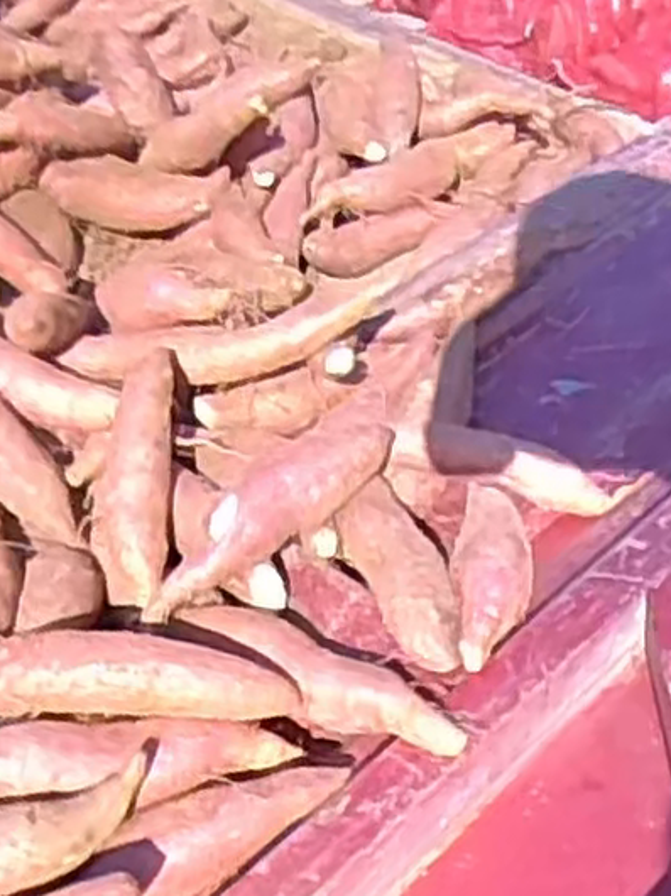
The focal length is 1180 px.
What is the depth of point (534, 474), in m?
0.66
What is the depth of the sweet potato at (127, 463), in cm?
63.2
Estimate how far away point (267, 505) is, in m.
0.58
